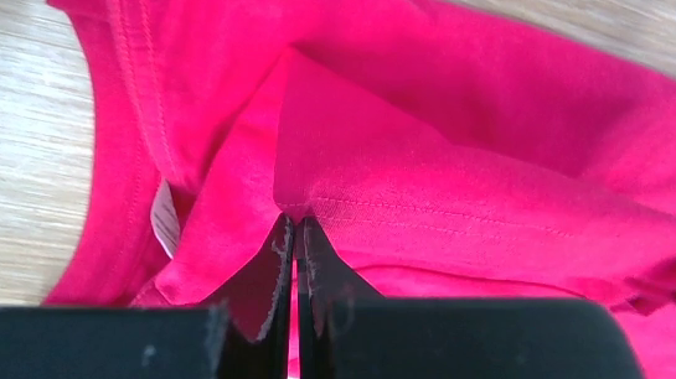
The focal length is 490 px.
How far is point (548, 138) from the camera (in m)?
0.22
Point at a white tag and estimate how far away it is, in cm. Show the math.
Position in the image: (165, 223)
Opposite edges: (156, 192), (173, 253)
Size in the image = sqrt((173 - 156)^2 + (253 - 192)^2) = 63 px
True size ≈ 2.5 cm
Distance = focal length * true size / size in the image = 490 * 2.5 / 63 = 19.4 cm
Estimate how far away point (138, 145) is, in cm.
19.3
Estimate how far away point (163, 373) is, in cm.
3.1
